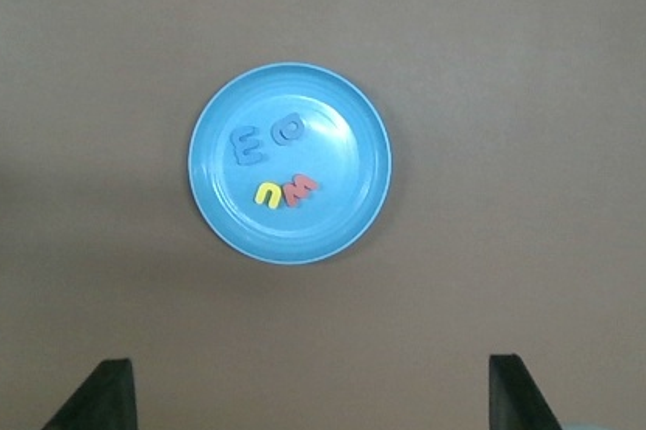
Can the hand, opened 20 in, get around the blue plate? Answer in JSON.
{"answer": true}
